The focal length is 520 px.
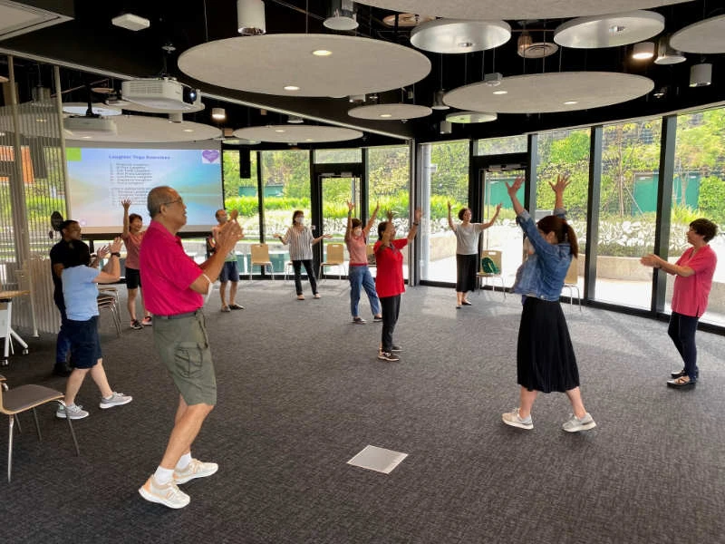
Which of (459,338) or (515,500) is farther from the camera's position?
(459,338)

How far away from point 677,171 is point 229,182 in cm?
984

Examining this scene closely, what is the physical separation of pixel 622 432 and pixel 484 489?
1.53 metres

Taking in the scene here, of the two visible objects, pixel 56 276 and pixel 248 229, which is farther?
pixel 248 229

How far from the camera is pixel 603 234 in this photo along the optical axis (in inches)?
372

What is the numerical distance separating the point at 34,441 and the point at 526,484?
372 centimetres

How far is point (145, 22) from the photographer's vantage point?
4.55 m

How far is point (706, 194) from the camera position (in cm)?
775

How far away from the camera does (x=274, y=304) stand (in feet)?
32.9

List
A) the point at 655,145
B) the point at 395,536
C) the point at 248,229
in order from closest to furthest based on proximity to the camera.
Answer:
the point at 395,536, the point at 655,145, the point at 248,229

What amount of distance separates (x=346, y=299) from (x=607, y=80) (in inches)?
241

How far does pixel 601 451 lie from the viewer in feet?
12.7

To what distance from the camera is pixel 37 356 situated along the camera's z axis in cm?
656

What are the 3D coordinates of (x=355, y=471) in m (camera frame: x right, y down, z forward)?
(-0.05, 1.38, 3.62)

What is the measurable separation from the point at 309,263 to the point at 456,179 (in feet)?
12.4

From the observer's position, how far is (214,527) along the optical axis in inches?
118

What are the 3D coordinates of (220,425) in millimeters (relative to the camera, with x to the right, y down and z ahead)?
(-1188, 1286, 4391)

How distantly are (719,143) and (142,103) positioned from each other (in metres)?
7.71

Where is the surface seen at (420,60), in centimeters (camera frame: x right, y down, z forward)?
(52, -190, 470)

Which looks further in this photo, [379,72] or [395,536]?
[379,72]

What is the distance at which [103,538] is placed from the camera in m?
2.89

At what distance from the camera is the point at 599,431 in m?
4.23

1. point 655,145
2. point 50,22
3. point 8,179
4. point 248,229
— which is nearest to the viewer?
point 50,22
